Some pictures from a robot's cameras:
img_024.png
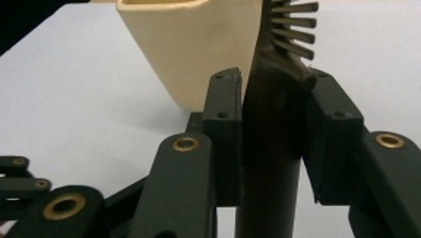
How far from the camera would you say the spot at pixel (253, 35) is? around 22.5 cm
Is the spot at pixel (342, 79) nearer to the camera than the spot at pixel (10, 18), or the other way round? the spot at pixel (342, 79)
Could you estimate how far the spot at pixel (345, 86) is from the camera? around 25.0 cm
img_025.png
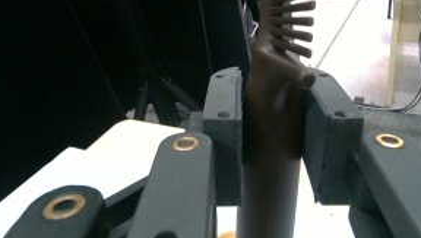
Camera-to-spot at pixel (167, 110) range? around 150.1 cm
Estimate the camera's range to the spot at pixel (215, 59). around 139.1 cm
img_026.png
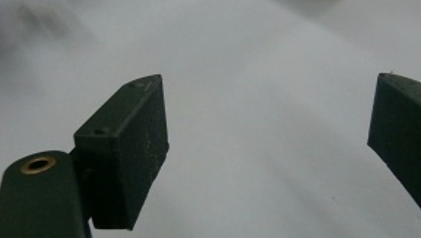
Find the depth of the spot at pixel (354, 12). around 22.4 cm
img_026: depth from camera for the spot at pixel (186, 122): around 22.0 cm
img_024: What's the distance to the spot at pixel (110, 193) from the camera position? around 26.3 cm
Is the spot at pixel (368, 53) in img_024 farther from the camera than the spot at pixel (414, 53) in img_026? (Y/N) Y
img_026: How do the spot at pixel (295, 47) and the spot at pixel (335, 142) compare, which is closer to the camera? the spot at pixel (335, 142)
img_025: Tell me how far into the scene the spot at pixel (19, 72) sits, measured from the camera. around 102.2 cm
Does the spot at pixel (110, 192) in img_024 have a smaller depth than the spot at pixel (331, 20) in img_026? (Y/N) N
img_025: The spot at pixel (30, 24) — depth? around 102.5 cm
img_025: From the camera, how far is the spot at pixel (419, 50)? around 116.6 cm
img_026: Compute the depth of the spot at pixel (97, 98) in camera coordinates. around 25.9 cm
